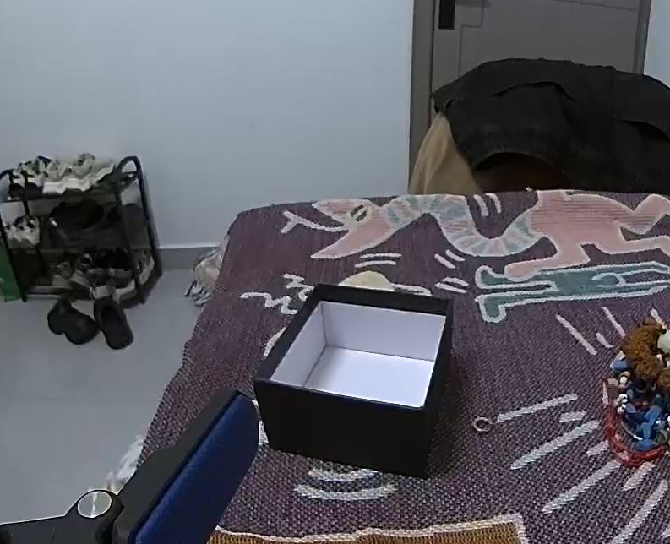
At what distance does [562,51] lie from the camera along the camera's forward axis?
1617 millimetres

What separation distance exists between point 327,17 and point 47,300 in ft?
5.050

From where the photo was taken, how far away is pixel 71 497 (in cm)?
113.6

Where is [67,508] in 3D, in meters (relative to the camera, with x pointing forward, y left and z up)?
(1.103, 0.719, -0.586)

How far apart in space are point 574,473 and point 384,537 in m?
0.126

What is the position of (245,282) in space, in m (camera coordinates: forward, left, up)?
(0.509, 0.089, -0.011)

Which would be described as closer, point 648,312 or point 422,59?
point 648,312

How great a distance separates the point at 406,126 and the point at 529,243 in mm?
1336

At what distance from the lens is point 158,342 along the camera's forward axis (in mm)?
1692

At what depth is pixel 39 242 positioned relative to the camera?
5.876 feet

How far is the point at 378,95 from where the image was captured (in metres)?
1.743

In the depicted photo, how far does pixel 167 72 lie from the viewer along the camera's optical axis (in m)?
1.705

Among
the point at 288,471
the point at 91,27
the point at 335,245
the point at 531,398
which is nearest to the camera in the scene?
the point at 288,471

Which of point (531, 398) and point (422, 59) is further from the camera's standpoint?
point (422, 59)

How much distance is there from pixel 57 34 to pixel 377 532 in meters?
2.024

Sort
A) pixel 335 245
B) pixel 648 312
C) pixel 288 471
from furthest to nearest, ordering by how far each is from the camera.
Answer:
1. pixel 335 245
2. pixel 648 312
3. pixel 288 471

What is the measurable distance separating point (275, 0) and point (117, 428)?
141.0cm

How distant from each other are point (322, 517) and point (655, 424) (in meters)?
0.221

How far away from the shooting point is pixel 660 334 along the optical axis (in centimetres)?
33.6

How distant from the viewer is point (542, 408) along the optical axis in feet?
1.102

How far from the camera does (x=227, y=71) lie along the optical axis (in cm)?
170.5

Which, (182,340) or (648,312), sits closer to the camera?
(648,312)

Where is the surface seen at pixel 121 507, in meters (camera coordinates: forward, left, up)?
(0.080, 0.040, -0.040)
